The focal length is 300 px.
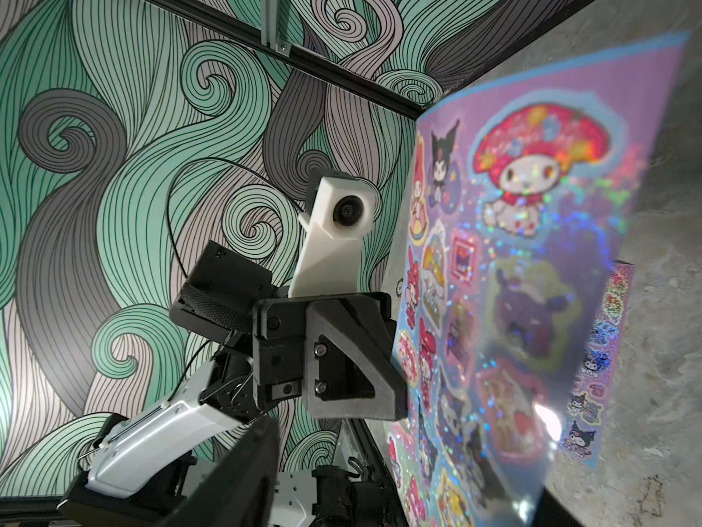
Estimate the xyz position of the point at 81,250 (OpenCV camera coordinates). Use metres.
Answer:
(-0.558, -0.025, 0.638)

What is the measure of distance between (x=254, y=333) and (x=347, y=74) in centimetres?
65.7

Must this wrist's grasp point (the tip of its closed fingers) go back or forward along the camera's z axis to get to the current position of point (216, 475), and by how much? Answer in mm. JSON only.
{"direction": "back", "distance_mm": 25}

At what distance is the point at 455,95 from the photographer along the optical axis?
3.18 inches

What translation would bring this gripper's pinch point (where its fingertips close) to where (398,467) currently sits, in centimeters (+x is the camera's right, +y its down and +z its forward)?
(1.8, 4.0, 4.4)

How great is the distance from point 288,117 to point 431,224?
69.9 cm

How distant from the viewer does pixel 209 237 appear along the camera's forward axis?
2.280 feet

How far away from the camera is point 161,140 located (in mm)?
648

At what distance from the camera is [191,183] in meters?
0.668

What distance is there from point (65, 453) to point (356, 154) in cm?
91.4

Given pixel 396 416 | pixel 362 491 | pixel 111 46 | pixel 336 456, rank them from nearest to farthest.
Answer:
1. pixel 396 416
2. pixel 362 491
3. pixel 111 46
4. pixel 336 456

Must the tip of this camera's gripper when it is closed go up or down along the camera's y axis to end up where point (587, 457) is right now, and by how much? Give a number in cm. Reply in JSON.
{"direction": "down", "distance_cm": 10.8}

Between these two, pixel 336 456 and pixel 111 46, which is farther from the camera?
pixel 336 456

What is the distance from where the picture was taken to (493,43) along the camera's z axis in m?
0.474

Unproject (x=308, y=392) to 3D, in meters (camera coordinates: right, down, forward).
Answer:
(-0.026, 0.075, 0.185)

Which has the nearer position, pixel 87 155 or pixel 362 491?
pixel 362 491

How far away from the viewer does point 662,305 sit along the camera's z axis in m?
0.217

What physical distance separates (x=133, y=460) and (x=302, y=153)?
60.4cm

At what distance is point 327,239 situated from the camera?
197 mm

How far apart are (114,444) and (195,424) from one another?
109mm

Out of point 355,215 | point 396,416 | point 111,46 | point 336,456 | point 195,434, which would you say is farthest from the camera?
point 336,456

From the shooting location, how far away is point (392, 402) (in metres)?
0.129

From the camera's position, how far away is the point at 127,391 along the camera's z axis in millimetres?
695

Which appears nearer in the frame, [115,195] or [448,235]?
[448,235]

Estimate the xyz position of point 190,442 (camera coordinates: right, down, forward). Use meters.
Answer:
(-0.171, 0.177, 0.325)

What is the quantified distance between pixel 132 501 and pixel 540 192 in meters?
0.516

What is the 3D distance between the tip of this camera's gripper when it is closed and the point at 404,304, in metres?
0.051
